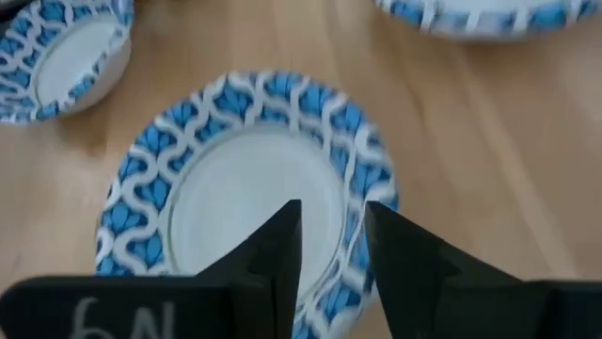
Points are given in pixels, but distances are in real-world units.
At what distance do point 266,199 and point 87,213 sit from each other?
0.18 meters

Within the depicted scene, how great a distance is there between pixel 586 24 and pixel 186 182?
1.012 feet

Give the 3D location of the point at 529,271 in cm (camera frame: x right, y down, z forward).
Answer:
(13.0, 5.8, 17.0)

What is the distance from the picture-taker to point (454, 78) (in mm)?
224

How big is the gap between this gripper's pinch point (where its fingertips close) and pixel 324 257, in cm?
8.3

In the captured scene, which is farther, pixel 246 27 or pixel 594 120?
pixel 246 27

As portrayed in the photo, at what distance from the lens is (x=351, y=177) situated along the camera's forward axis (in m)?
0.18

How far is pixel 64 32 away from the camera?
364 millimetres

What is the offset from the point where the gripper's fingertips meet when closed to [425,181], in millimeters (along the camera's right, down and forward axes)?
(74, -10, 95)

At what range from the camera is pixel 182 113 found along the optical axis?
0.701ft

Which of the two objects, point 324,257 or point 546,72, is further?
point 546,72

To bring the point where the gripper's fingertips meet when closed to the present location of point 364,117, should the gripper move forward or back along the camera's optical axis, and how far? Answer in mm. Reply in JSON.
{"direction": "forward", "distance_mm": 62}

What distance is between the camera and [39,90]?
0.35 metres

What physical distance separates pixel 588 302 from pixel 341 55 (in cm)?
25.2

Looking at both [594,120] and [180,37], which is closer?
[594,120]

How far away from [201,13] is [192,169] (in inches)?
7.89

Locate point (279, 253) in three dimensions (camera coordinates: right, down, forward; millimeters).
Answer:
(-5, 19, 67)

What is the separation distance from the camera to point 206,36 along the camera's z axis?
0.32m

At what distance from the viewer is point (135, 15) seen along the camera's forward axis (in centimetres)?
36.3

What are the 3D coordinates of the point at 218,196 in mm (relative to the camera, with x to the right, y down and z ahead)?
(-61, 20, 224)

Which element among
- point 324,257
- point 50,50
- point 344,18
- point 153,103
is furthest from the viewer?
point 50,50

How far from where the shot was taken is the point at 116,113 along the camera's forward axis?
12.24 inches

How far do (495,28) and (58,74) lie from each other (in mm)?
437

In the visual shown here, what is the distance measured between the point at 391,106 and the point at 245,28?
0.17 m

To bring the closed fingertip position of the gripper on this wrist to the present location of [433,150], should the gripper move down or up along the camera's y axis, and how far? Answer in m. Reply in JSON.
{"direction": "up", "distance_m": 0.031}

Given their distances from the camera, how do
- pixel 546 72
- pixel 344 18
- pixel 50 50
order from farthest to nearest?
1. pixel 50 50
2. pixel 344 18
3. pixel 546 72

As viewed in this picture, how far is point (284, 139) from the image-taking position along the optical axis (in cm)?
21.8
